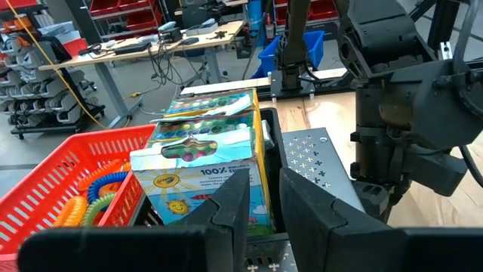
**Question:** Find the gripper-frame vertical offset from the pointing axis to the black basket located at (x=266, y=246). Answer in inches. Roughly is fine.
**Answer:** down by 2 in

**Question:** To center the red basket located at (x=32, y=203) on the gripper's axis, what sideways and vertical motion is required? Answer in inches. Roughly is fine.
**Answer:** left by 8 in and down by 3 in

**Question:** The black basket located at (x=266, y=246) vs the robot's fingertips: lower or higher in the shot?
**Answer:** lower

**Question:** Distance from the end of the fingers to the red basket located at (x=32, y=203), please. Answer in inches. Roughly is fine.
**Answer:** approx. 9 in

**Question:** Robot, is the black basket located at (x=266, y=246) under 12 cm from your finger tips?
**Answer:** yes

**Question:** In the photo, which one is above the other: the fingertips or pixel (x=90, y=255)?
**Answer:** the fingertips

